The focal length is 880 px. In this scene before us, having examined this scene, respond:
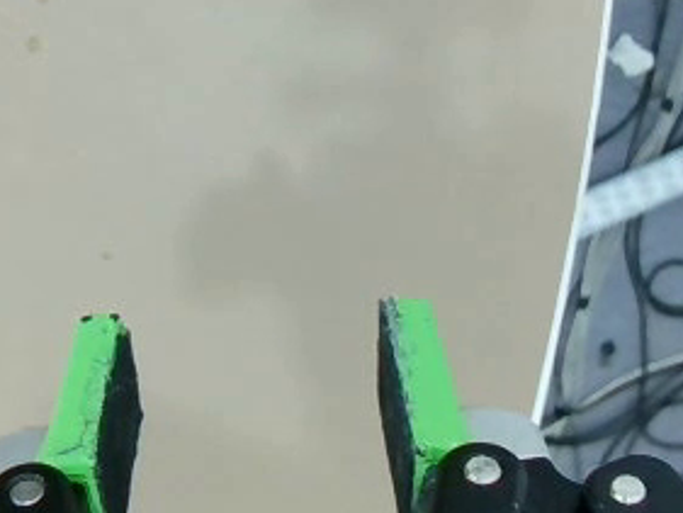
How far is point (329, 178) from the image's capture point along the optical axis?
1.138 feet

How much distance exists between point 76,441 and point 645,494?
77 mm

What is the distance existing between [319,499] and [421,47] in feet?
0.65

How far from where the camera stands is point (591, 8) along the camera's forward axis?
1.110 feet

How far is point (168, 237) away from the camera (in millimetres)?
348

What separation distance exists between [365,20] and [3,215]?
165mm

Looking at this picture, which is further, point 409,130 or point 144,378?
point 144,378

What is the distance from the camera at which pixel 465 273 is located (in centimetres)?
36.2

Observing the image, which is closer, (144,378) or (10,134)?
(10,134)

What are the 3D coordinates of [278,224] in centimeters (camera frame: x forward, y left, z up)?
(35.0, 2.5, 1.2)

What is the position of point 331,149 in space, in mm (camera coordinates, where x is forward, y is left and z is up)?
(344, 4, 42)

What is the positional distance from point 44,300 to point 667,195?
3.609ft

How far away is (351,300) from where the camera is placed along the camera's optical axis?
0.36 meters

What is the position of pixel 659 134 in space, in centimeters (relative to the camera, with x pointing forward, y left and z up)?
(123.8, -47.3, 16.9)

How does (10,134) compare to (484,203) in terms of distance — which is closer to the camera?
(10,134)

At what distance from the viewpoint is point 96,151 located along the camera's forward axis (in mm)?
337

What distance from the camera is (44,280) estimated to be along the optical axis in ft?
1.14

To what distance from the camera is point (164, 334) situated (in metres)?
0.36

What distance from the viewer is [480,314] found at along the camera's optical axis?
1.204ft

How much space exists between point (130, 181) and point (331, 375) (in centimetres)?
11.6

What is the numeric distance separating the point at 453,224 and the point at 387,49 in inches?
2.96
